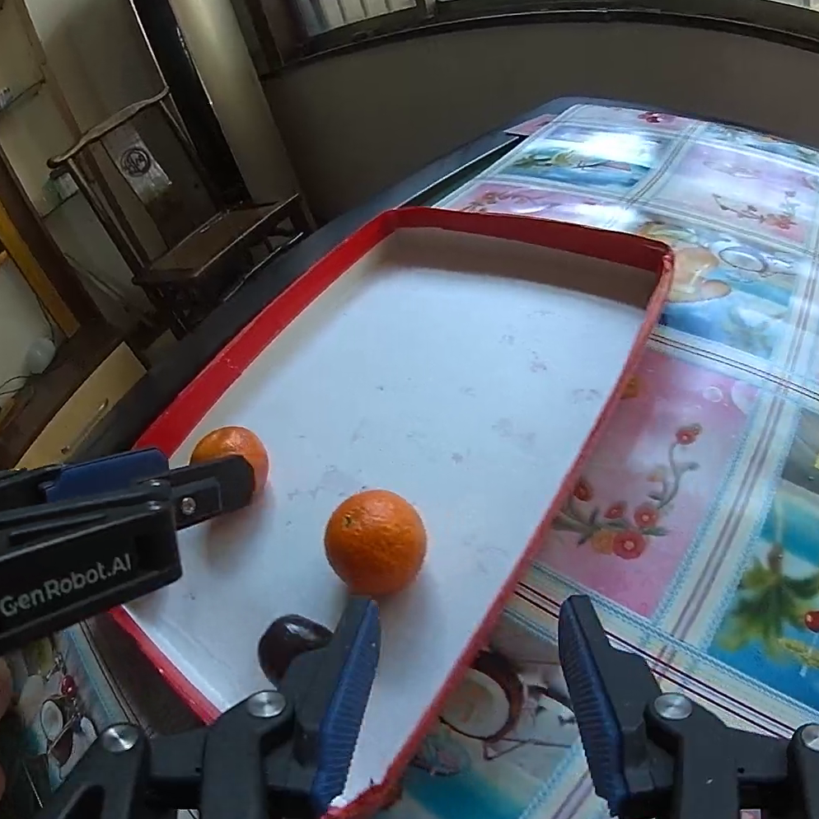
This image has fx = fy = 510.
Is the small orange fruit at (373, 530) more than 58 mm in width? Return a boolean.

False

What distance separates the small orange fruit at (373, 530) from the camera?

Approx. 163 mm.

What depth would a depth sensor at the camera report for the tray?

Approx. 251 mm.

